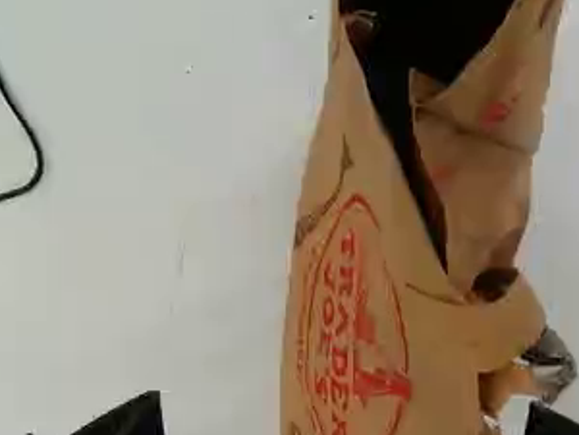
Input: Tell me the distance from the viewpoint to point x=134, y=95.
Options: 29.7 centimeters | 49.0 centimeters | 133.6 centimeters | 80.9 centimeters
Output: 49.0 centimeters
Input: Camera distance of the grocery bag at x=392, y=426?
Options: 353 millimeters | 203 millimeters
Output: 203 millimeters
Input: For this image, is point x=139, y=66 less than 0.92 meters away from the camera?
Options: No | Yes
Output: Yes
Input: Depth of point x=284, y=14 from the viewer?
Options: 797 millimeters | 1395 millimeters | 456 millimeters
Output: 456 millimeters
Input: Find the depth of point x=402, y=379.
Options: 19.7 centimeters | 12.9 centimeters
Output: 19.7 centimeters
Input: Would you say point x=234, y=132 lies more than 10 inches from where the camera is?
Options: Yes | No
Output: Yes
